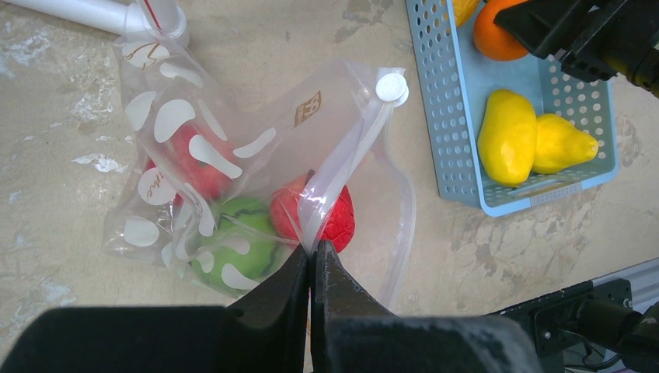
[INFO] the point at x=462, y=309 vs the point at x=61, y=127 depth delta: 14.6cm.
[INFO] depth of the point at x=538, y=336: 46.8cm.
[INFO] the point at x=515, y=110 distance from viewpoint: 38.3cm.
